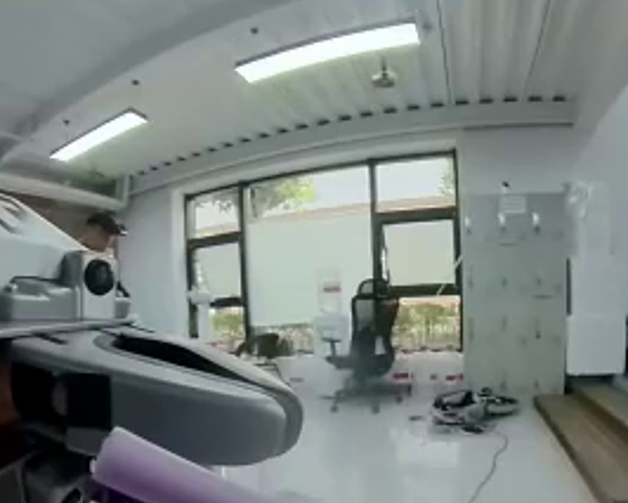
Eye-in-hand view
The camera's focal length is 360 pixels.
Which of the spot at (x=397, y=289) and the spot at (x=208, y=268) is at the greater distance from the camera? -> the spot at (x=208, y=268)
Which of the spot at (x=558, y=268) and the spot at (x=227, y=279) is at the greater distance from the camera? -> the spot at (x=227, y=279)
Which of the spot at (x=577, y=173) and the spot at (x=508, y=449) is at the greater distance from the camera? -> the spot at (x=577, y=173)
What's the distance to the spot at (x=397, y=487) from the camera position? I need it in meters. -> approximately 1.50 m
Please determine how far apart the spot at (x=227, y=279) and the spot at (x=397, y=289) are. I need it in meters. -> approximately 2.06 m
